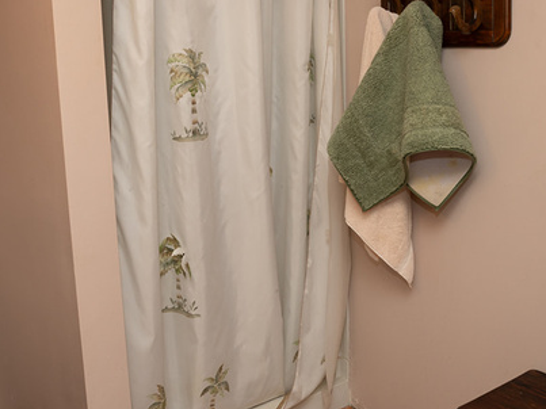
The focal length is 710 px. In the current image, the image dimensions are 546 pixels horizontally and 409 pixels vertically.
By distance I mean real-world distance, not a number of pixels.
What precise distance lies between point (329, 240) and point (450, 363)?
57cm

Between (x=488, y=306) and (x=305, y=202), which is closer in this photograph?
(x=488, y=306)

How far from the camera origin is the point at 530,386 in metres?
1.79

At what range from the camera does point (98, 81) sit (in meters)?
1.86

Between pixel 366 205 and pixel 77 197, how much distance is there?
80 centimetres

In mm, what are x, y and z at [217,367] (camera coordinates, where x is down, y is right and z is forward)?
(520, -165, 2314)

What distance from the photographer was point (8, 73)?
208 centimetres

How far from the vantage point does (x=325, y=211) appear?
236 centimetres

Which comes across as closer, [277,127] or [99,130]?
[99,130]

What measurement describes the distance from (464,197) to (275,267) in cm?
67

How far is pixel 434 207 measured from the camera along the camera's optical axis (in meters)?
2.02

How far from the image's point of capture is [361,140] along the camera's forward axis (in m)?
2.06

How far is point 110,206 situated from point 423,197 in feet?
2.82

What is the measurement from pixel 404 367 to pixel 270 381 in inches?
17.8

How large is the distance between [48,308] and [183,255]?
15.4 inches

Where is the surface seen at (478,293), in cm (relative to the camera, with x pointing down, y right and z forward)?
(26, 61, 203)

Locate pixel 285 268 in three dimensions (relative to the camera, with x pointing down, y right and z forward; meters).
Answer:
(0.22, 0.05, 2.43)

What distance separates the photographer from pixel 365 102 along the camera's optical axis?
201cm

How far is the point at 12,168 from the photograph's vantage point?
7.14 ft

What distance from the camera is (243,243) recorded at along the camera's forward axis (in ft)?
7.45

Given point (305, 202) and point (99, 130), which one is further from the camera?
point (305, 202)
